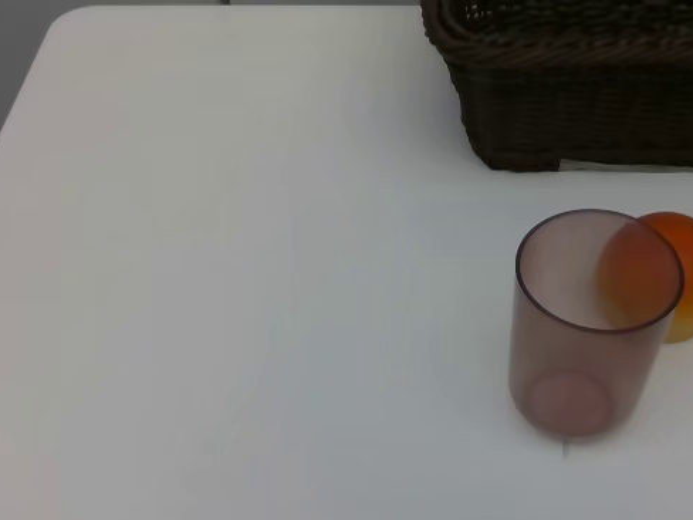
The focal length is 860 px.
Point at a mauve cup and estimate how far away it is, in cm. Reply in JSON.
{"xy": [599, 277], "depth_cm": 40.6}
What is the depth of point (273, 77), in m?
0.59
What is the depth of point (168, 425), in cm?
43.7
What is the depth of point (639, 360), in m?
0.36
